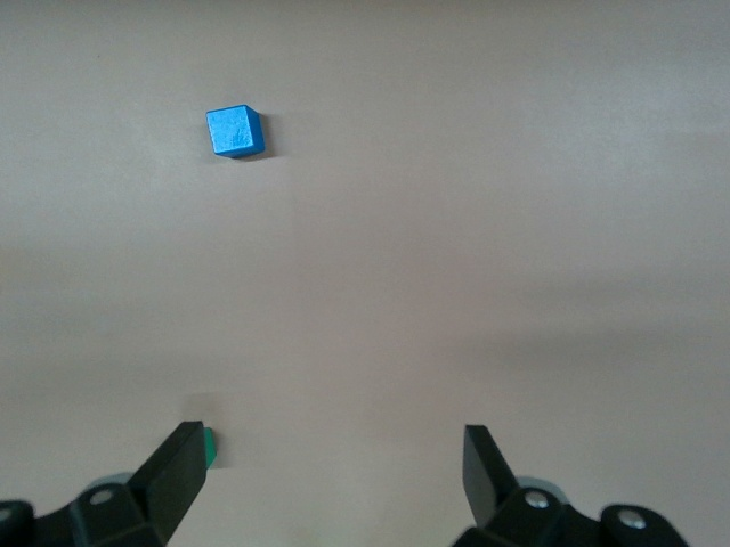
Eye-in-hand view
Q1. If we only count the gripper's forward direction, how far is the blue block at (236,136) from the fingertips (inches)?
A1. 14.4 inches.

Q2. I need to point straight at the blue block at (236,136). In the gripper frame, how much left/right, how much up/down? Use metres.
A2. 0.137 metres to the left, 0.179 metres up.

